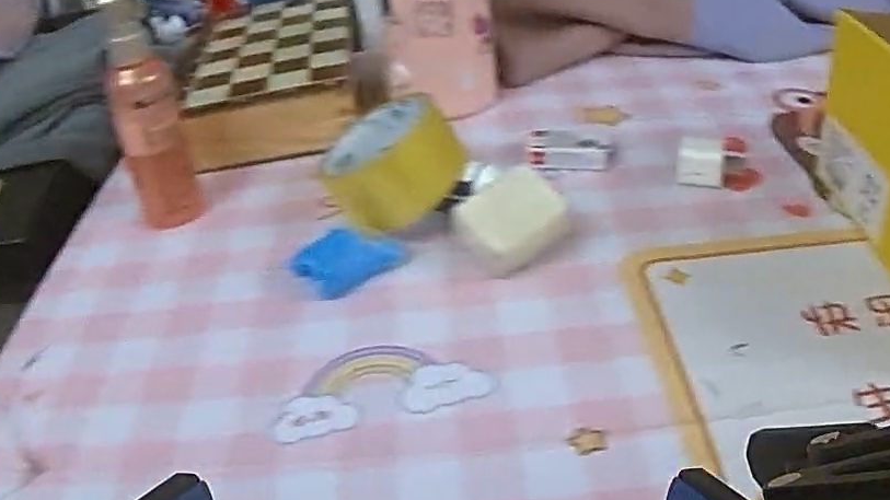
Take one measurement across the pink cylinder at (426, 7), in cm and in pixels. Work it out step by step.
Actual size: about 7.4 cm
Endpoints: (387, 11), (489, 2)
Size in the image = sqrt((489 - 387)^2 + (11 - 2)^2) = 102 px
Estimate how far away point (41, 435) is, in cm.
37.1
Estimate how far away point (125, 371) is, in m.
0.407
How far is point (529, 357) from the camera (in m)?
0.391
